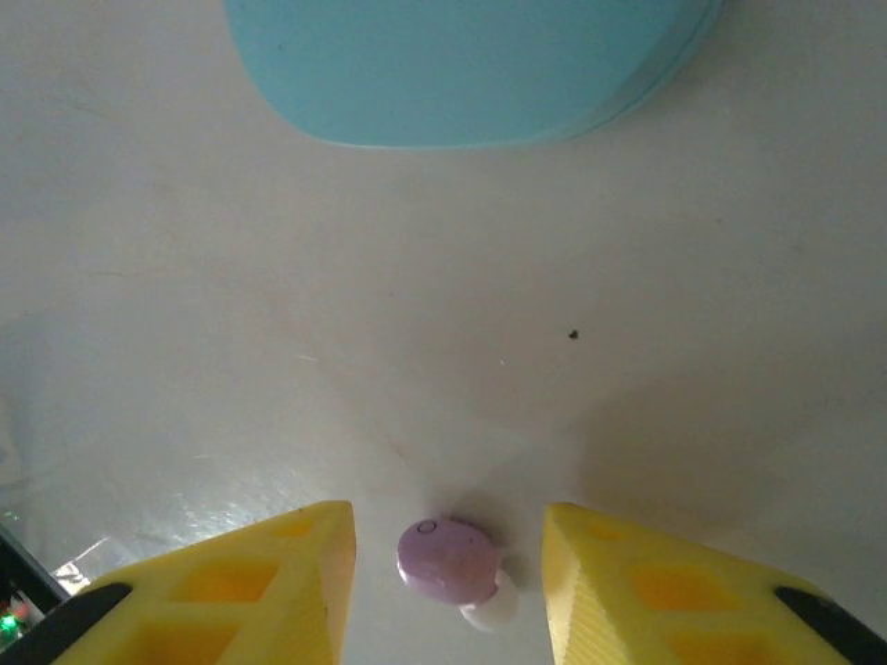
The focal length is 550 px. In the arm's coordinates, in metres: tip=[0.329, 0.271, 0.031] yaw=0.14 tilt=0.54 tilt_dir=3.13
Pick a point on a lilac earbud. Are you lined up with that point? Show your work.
Lilac earbud: at (448, 560)
Spot straight below the gripper: (492, 475)
Gap right in the image ~ -0.004 m
Gap up in the image ~ -0.016 m
Image right, in the arm's axes = (cos(yaw), sin(yaw)) = (cos(0.14), sin(0.14)) = (0.990, 0.140)
Image up, in the arm's axes = (-sin(yaw), cos(yaw)) = (-0.140, 0.990)
Move = gap right * image right + gap up * image up = -0.004 * (0.990, 0.140) + (-0.016) * (-0.140, 0.990) = (-0.002, -0.016) m
Goal = tip + move = (0.329, 0.271) + (-0.002, -0.016) = (0.327, 0.255) m
Length of the move = sqrt((-0.002)**2 + (-0.016)**2) = 0.016 m
Lined up (within 0.02 m)? 0.016 < 0.02, so yes
